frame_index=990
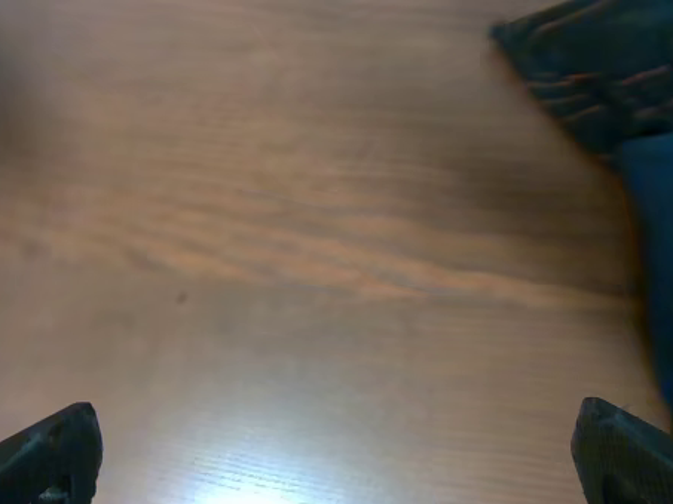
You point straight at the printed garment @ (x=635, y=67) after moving 19.6 cm to the right and 5.9 cm up.
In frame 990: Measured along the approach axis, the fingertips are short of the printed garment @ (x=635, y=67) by 26.8 cm.
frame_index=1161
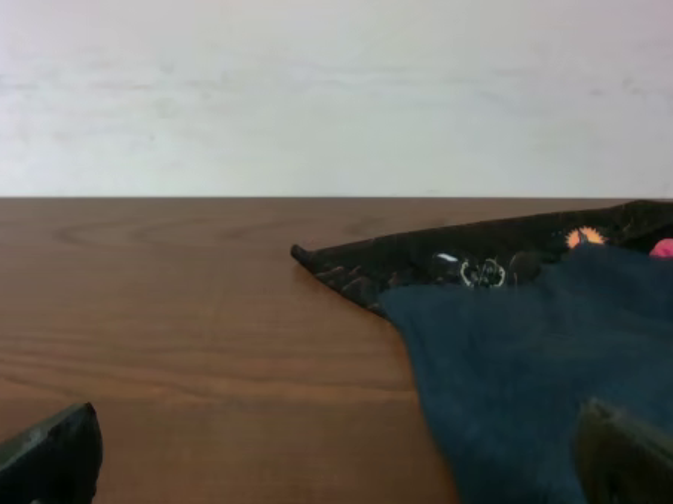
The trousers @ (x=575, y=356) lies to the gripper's right.
